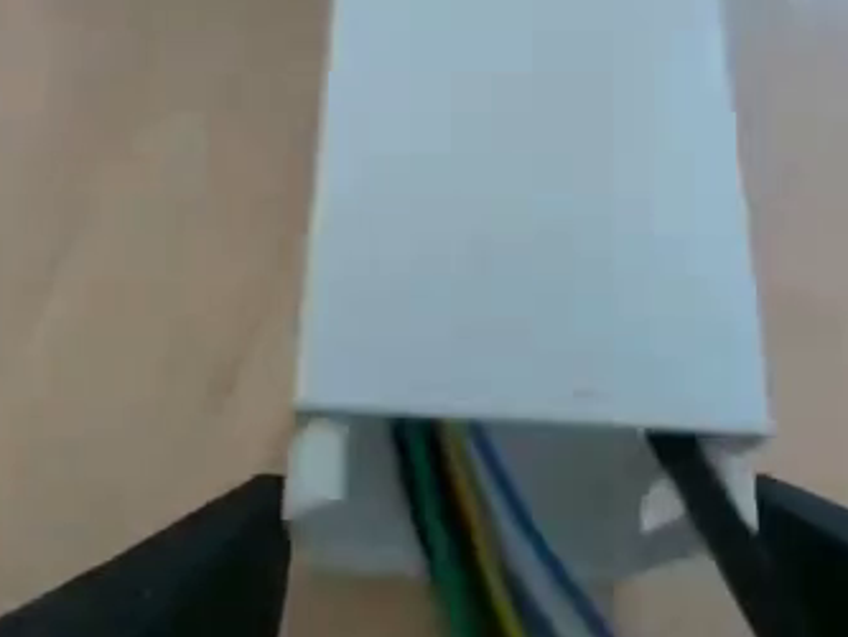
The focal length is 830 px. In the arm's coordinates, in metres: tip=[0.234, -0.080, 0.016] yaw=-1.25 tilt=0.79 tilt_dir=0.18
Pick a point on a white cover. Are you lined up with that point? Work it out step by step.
White cover: pixel (536, 164)
Spot straight below the gripper: (493, 519)
Offset right in the image ≈ -0.002 m
Offset up in the image ≈ 0.032 m
Image right, in the arm's axes = (cos(yaw), sin(yaw)) = (cos(-1.25), sin(-1.25)) = (0.315, -0.949)
Image up, in the arm's axes = (-sin(yaw), cos(yaw)) = (0.949, 0.315)
Move = offset right * image right + offset up * image up = -0.002 * (0.315, -0.949) + 0.032 * (0.949, 0.315) = (0.030, 0.012) m
Goal = tip + move = (0.234, -0.080) + (0.030, 0.012) = (0.264, -0.068) m
Distance to move = sqrt(0.030^2 + 0.012^2) = 0.032 m
Lined up (within 0.02 m)? 0.032 >= 0.02, so no
